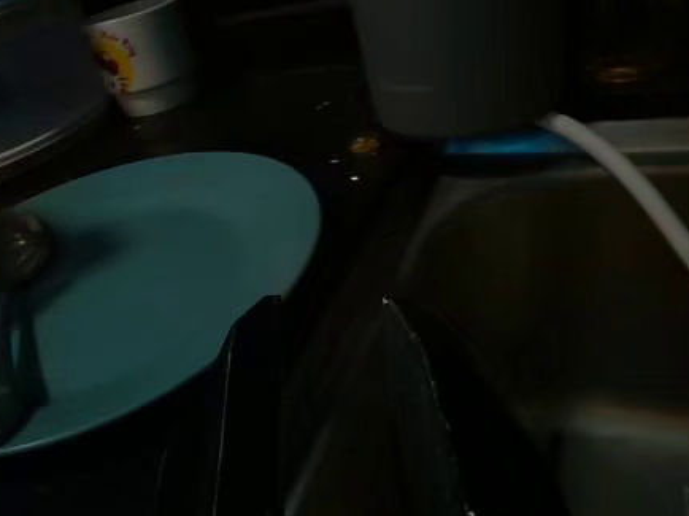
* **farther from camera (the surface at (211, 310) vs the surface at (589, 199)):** The surface at (589, 199)
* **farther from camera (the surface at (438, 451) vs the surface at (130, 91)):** The surface at (130, 91)
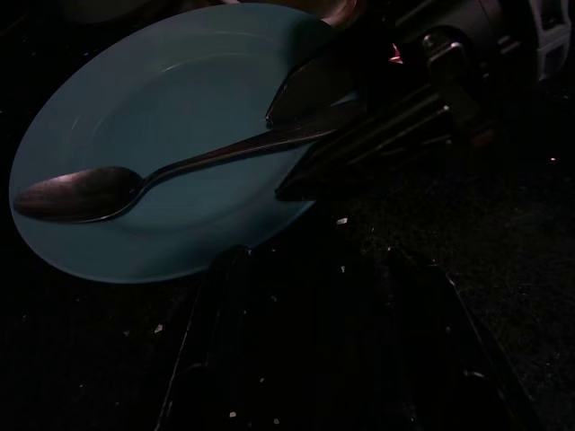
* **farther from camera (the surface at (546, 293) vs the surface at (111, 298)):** The surface at (111, 298)
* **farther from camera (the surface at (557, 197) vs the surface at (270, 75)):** The surface at (270, 75)
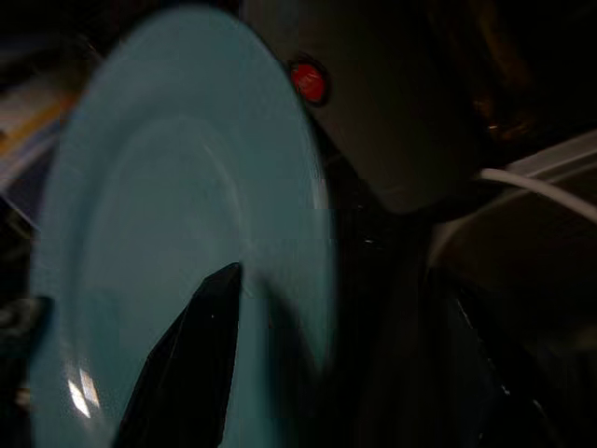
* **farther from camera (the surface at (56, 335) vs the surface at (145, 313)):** The surface at (56, 335)
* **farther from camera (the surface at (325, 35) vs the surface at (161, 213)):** The surface at (325, 35)
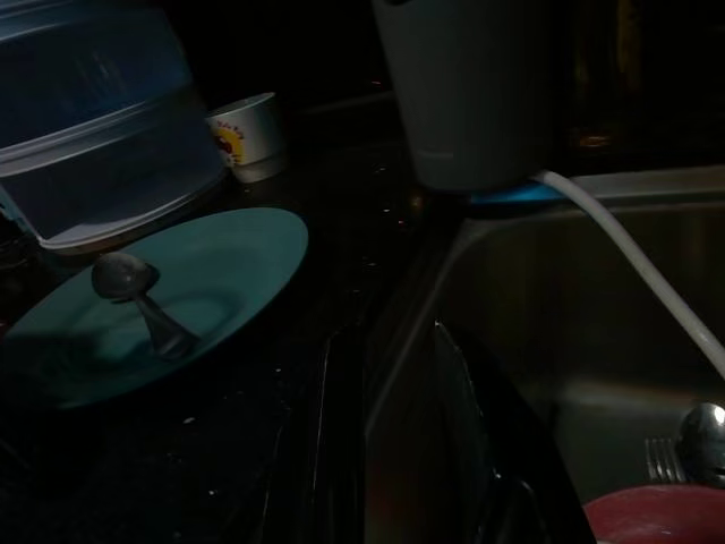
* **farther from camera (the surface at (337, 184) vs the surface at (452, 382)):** The surface at (337, 184)
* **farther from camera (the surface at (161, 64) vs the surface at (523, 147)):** The surface at (161, 64)
